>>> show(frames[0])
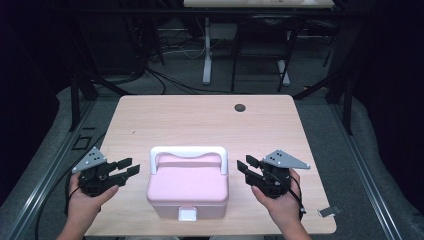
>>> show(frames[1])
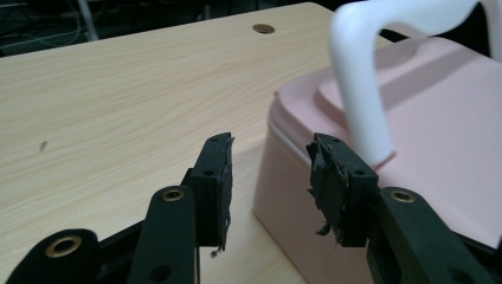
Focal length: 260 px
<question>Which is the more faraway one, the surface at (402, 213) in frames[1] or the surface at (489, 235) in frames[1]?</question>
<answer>surface at (489, 235) in frames[1]</answer>
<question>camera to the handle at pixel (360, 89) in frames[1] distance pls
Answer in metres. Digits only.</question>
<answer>0.12</answer>
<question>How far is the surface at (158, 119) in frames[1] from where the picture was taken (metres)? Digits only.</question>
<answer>0.34</answer>
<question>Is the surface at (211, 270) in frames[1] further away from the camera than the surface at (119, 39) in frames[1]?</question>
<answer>nope</answer>
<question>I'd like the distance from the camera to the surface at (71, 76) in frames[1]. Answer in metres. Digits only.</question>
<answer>0.38</answer>
